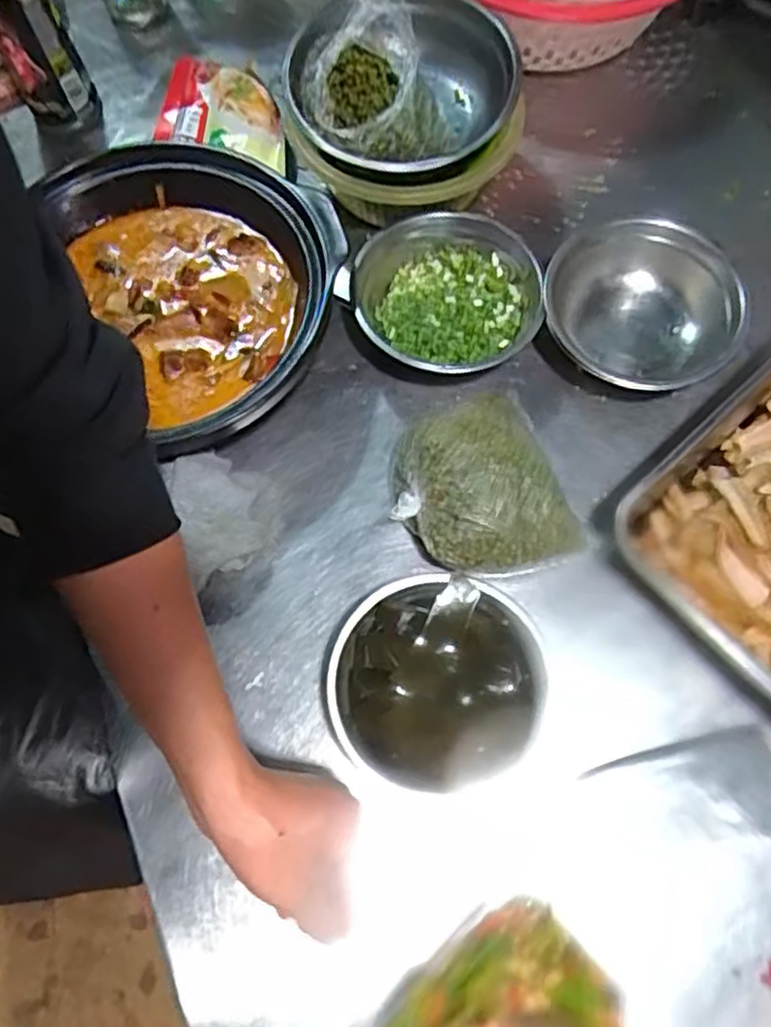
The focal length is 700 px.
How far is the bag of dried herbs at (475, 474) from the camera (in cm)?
54.0
